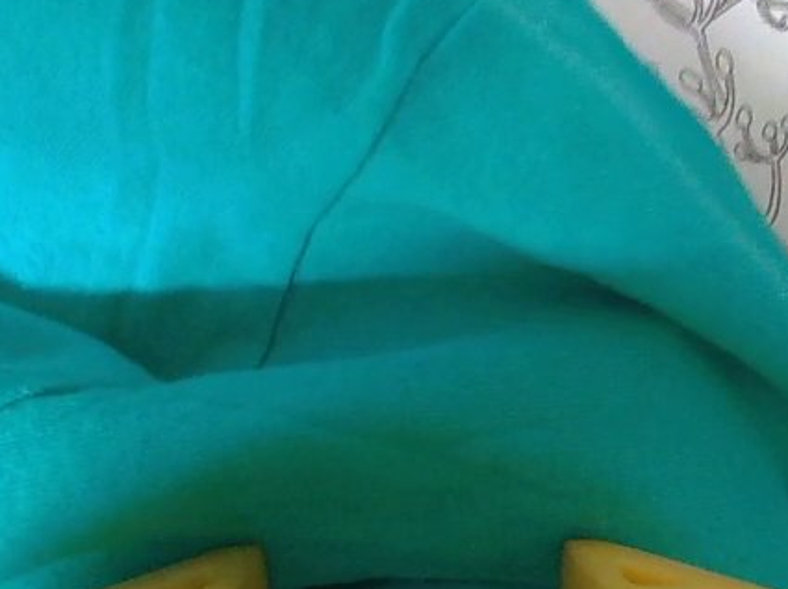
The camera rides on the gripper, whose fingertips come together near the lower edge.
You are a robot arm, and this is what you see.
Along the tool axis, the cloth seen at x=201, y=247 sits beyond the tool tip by 2 cm.
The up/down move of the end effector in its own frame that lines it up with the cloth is 4 cm up.
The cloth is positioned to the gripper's left.
